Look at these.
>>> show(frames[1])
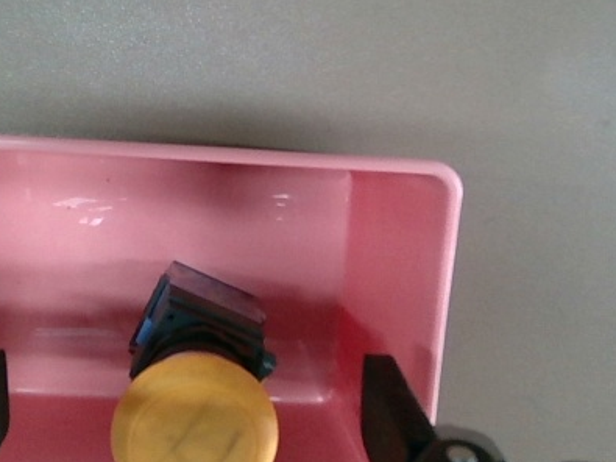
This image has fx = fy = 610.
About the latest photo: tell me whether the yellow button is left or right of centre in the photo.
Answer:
Left
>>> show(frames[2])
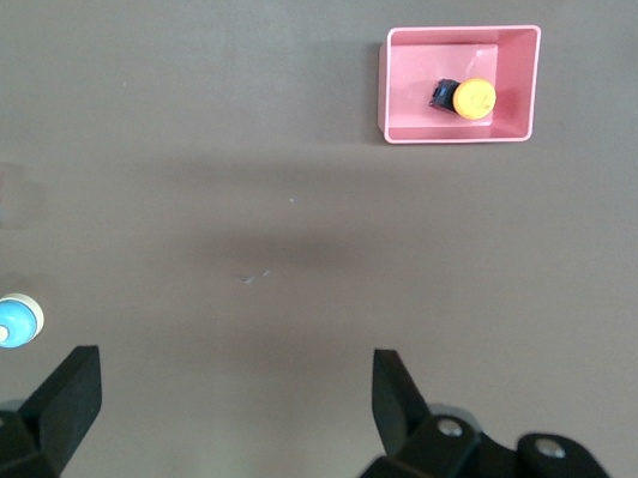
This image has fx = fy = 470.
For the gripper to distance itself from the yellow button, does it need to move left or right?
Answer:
Left
